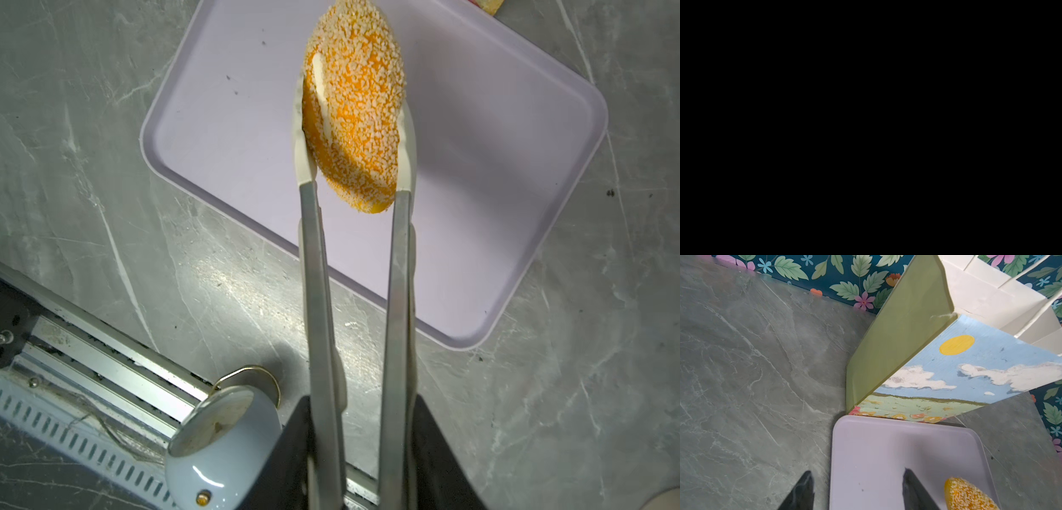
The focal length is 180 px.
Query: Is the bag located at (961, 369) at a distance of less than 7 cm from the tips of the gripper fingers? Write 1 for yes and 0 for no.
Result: 0
